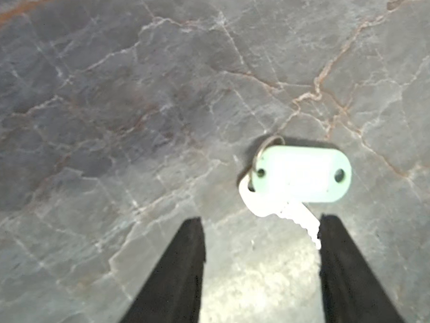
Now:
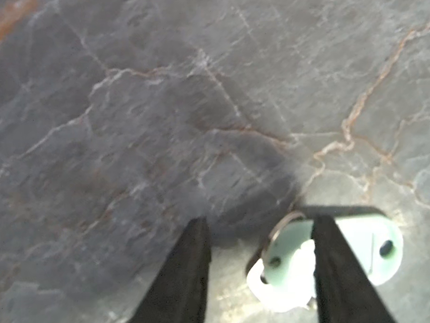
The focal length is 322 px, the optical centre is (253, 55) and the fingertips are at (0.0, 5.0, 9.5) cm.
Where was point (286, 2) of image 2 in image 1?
out of view
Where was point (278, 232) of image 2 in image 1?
[262, 150]
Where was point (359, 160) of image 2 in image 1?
[324, 108]
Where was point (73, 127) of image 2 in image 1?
[124, 55]
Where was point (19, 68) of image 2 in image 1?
[91, 6]
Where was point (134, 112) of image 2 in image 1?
[169, 50]
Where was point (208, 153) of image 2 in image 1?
[219, 88]
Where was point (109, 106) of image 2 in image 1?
[152, 43]
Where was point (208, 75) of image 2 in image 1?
[224, 31]
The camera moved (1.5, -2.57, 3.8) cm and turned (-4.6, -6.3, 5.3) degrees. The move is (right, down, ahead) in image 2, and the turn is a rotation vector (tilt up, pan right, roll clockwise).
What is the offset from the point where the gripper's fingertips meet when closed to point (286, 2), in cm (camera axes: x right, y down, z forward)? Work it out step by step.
Match in image 1: out of view, so can't triangulate
Depth by eye ≈ 10.2 cm
Right of the camera = (x - centre x) · depth / focal length = (286 - 253) · 10.2 / 322 = 1.0 cm
Down from the camera = (y - centre y) · depth / focal length = (2 - 55) · 10.2 / 322 = -1.7 cm
Offset = (right, down, depth) - fingertips = (1.0, -1.7, 10.2) - (0.0, 5.0, 9.5) = (1.0, -6.7, 0.7) cm
Would closing now pinch that exact spot? no
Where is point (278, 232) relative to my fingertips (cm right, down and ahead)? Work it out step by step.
Match in image 1: (262, 150)
Lens distortion: small
Without the rotation = (262, 150) rotated by (4.6, 6.3, -5.3) degrees = (305, 120)
Shift in y = 120 - 232 = -112 px
Pixels from centre = 120 - 55 = 65 px
Depth = (focal length · move down - pixels from centre · move ahead) / shift = (322 · (-2.57) - 65 · 3.8) / (-112) = (-827.54 - 247) / (-112) = -1074.54 / (-112) = 9.6 cm
Right of the camera ≈ 0.7 cm
Down from the camera ≈ 5.0 cm
Offset = (right, down, depth) - fingertips = (0.7, 5.0, 9.6) - (0.0, 5.0, 9.5) = (0.7, 0.0, 0.1) cm
Would closing now pinch that exact spot? yes
